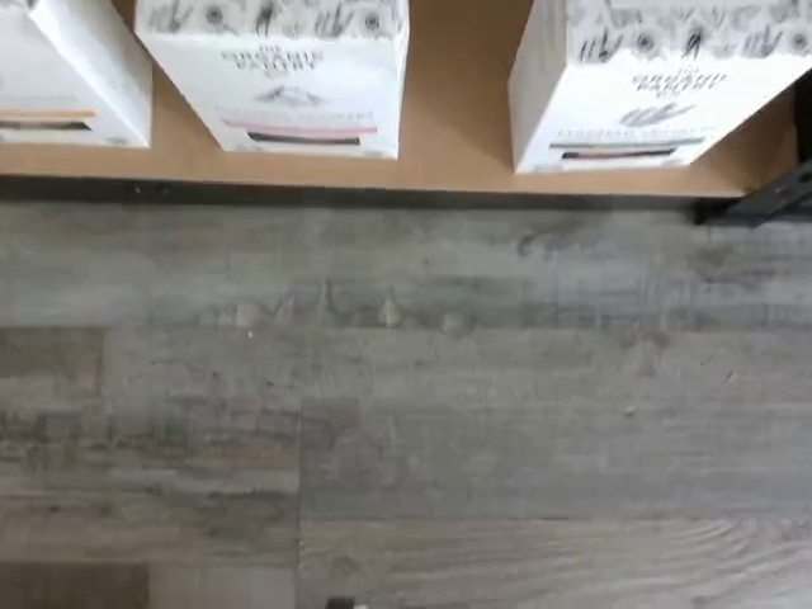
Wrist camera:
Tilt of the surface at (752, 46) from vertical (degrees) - 81°
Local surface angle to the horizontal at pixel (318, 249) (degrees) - 0°
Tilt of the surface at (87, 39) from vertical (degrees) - 2°
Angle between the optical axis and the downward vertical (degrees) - 8°
